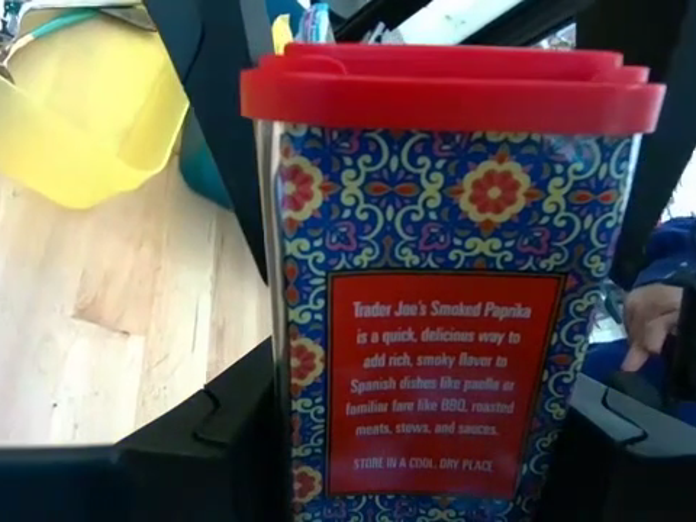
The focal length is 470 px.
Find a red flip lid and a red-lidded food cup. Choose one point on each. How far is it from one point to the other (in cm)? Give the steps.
Red flip lid: pixel (466, 87), depth ≈ 4.7 cm
Red-lidded food cup: pixel (447, 152), depth ≈ 5.2 cm
Offset in the image plane ≈ 0.5 cm
Depth offset = 5.2 - 4.7 = 0.5 cm
Total distance = √(offset in the image plane² + depth offset²) = √(0.5² + 0.5²) = 0.7 cm
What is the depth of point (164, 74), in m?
0.379
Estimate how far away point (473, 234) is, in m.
0.057
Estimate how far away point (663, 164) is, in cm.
7.6
